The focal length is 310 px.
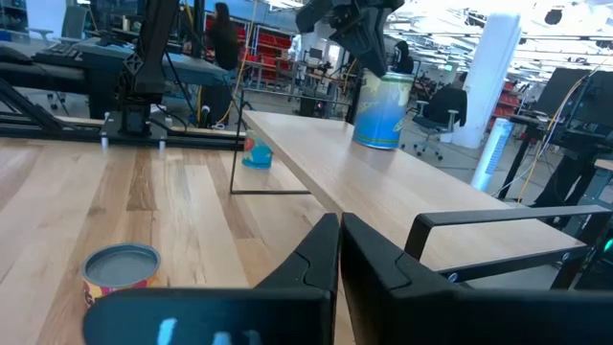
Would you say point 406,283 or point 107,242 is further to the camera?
point 107,242

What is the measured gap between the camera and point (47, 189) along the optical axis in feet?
1.469

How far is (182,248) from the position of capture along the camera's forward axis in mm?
385

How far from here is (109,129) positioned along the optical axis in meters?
0.661

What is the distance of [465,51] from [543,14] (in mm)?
963

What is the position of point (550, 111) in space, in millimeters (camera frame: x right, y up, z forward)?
(2141, 560, 2735)

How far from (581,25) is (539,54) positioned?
0.469 metres

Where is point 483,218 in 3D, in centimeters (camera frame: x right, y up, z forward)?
(10.7, -2.7, 19.0)

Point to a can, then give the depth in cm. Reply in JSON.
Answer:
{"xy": [383, 110], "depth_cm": 40.6}

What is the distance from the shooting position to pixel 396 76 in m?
0.392

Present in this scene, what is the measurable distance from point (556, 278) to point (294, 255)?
0.289 m

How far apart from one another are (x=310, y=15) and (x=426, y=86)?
4795 mm

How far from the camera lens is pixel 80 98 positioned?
1.058 meters

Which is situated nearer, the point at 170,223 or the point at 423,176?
the point at 423,176

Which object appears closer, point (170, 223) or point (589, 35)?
point (170, 223)

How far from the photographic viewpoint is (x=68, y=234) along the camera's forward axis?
0.367 meters

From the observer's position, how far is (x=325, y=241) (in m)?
0.080

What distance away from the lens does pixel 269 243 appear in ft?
1.409
